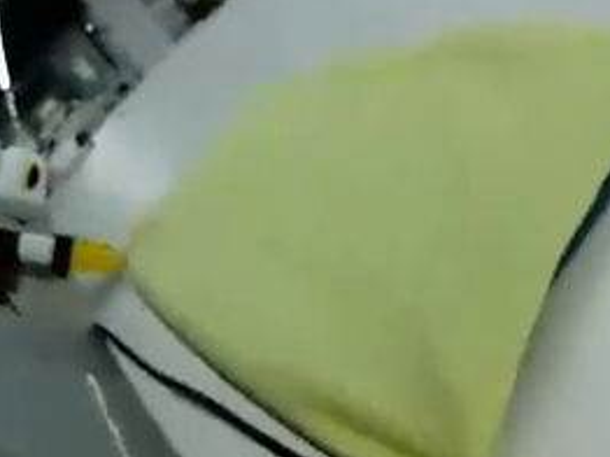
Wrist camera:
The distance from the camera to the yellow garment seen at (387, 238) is 18.5 cm.
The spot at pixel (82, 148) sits 141.3 cm from the camera.
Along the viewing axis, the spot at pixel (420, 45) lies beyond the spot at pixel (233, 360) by 8.3 cm.
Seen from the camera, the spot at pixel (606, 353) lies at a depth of 10.7 cm.
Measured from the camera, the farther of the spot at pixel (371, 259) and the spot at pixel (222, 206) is the spot at pixel (222, 206).
